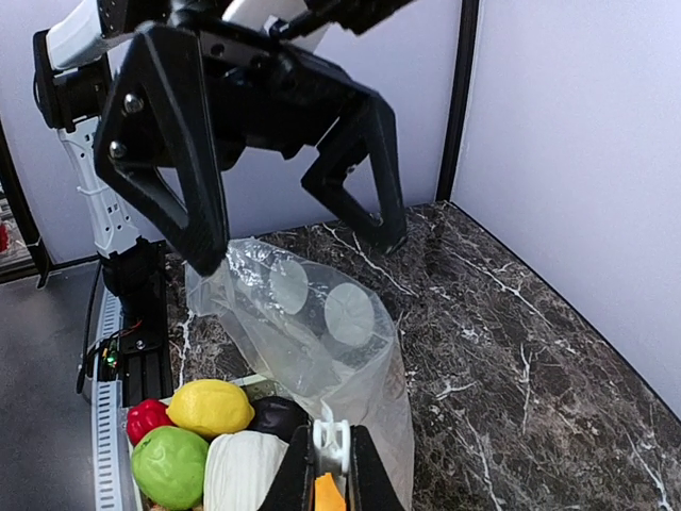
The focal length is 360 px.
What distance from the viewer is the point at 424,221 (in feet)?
2.728

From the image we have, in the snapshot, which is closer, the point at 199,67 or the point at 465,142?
the point at 199,67

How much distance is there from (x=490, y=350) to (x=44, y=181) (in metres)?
0.884

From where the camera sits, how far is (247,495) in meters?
0.218

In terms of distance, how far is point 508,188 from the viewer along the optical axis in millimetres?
749

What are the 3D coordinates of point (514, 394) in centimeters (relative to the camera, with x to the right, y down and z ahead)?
(26.9, 20.1, 46.1)

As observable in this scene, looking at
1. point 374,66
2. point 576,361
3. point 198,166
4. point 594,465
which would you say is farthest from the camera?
point 374,66

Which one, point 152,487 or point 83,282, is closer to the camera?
point 152,487

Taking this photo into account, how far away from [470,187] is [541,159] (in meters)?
0.239

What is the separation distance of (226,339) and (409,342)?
283 mm

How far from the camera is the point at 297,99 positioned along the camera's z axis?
0.158 meters

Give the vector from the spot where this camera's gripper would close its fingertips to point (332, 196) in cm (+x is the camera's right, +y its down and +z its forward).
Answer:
(0.1, -8.4, 10.0)

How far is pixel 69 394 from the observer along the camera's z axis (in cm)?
42.5

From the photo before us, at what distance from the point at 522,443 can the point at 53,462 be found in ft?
2.071

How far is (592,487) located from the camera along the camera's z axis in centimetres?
32.7

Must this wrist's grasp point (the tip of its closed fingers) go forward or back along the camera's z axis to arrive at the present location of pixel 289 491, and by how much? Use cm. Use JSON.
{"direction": "back", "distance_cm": 3.0}

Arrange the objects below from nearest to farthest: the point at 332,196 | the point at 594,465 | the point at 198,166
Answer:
1. the point at 198,166
2. the point at 332,196
3. the point at 594,465

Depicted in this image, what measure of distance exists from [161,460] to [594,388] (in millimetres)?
601

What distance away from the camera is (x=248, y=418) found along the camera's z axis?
334mm

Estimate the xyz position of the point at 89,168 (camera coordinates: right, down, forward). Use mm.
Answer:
(-309, -113, 390)

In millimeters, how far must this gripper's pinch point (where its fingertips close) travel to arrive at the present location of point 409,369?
441

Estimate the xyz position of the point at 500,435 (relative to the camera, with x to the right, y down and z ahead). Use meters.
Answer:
(0.227, 0.239, 0.410)

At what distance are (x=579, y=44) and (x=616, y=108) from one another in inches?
5.54

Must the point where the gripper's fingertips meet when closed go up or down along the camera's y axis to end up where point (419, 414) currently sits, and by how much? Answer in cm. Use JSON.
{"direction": "down", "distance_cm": 15.8}

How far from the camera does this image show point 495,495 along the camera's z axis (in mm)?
344

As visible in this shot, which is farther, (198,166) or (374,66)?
(374,66)

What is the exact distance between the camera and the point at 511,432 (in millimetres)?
412
